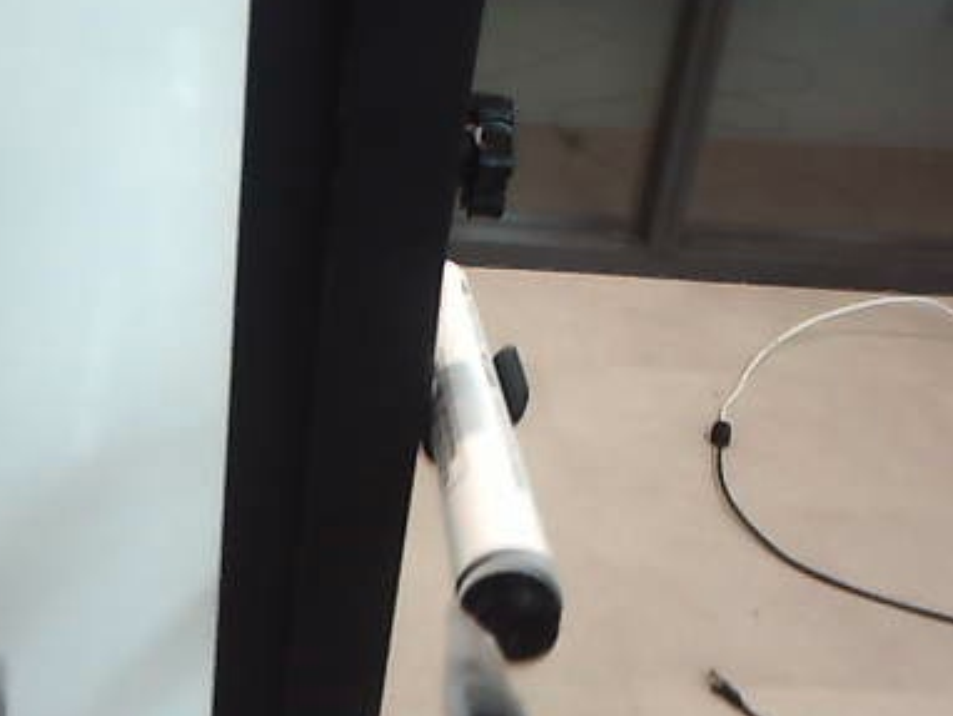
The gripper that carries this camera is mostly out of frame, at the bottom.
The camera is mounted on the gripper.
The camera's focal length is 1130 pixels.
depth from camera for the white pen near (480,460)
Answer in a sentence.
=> Looking through the camera, the white pen near (480,460) is about 189 millimetres away.
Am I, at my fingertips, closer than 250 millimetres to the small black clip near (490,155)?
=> Yes.
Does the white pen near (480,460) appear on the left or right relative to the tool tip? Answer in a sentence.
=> For alignment with the white pen near (480,460), the direction of travel is right.
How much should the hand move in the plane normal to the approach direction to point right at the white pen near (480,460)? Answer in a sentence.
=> Aligning the claw with the white pen near (480,460) in the end effector's frame takes 32 millimetres right and 48 millimetres down.
